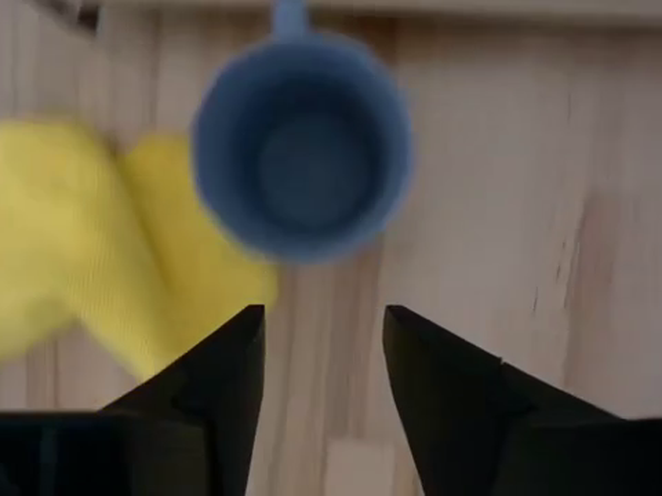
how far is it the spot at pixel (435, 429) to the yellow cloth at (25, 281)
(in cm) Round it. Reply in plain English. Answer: The segment joining the spot at pixel (435, 429) and the yellow cloth at (25, 281) has a length of 21 centimetres.
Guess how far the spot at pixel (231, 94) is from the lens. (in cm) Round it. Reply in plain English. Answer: Along the camera's viewing axis, the spot at pixel (231, 94) is 18 centimetres out.
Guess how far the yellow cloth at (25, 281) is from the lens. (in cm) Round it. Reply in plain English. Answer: The yellow cloth at (25, 281) lies at roughly 21 centimetres from the camera.
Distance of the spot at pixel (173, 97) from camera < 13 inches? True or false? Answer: true
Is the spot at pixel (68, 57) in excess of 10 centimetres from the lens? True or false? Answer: true
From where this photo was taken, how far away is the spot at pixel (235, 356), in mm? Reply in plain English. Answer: The distance from the camera to the spot at pixel (235, 356) is 74 millimetres.
